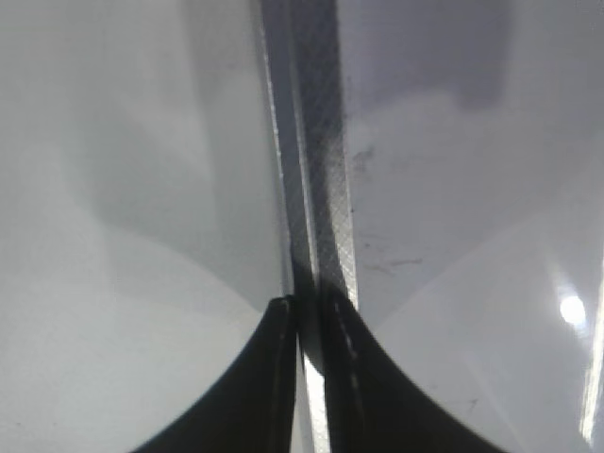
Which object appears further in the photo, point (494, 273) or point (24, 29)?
point (494, 273)

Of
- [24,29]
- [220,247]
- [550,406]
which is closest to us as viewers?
[24,29]

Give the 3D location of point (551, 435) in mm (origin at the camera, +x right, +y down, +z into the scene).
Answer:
(81, 73, 153)

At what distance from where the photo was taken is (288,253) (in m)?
0.122

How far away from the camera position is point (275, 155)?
0.378 feet

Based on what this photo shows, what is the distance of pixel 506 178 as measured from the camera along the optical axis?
0.125m

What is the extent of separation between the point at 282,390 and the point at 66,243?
0.064 meters

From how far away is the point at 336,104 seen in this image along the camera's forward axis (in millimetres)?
112

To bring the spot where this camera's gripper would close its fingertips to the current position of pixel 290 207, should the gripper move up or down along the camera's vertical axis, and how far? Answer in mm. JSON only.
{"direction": "up", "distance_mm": 33}

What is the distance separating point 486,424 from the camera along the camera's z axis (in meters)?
0.146

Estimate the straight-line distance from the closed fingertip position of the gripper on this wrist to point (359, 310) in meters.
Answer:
0.017

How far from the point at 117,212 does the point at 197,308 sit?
0.103ft

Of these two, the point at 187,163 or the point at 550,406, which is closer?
the point at 187,163

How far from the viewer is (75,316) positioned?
4.62 inches

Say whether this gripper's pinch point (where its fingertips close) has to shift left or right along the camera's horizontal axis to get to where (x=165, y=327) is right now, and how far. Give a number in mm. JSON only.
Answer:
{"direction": "left", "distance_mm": 38}

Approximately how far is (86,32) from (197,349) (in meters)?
0.081

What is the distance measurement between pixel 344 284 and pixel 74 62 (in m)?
0.083

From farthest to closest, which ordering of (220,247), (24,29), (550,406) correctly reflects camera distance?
(550,406)
(220,247)
(24,29)

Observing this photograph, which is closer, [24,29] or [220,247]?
[24,29]

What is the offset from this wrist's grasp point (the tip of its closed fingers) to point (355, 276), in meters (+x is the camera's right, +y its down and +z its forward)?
(0.012, -0.014, 0.006)

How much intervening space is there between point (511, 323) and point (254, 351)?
0.287ft

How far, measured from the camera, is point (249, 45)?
0.348 feet

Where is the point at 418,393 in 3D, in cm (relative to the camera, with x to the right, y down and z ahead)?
(1.9, 3.0, 7.7)

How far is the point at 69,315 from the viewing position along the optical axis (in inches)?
4.60

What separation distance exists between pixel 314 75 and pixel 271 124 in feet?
0.051

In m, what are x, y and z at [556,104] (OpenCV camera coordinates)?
(0.065, -0.027, 0.120)

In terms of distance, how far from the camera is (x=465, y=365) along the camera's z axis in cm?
14.1
